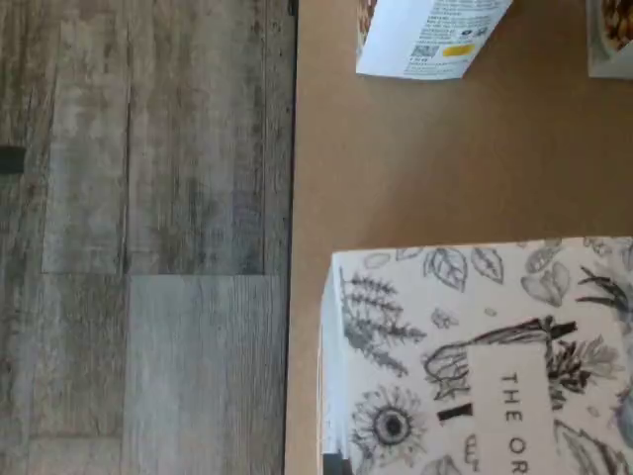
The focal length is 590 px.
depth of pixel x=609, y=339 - 12 centimetres.
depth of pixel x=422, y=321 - 12 centimetres.
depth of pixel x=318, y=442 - 29 centimetres.
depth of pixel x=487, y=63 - 33 centimetres.
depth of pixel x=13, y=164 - 38 centimetres.
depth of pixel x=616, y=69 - 32 centimetres.
